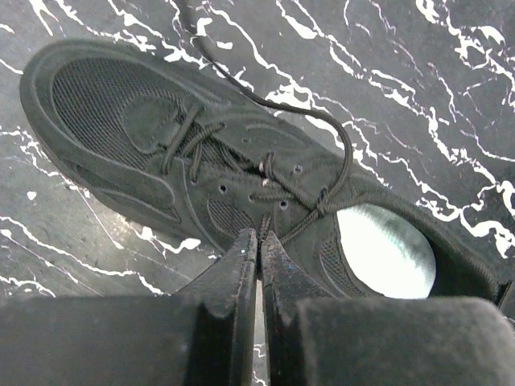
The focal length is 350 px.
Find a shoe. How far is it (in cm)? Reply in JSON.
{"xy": [162, 137], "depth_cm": 17.2}
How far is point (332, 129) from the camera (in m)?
0.276
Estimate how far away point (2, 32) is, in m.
0.218
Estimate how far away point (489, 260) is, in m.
0.311
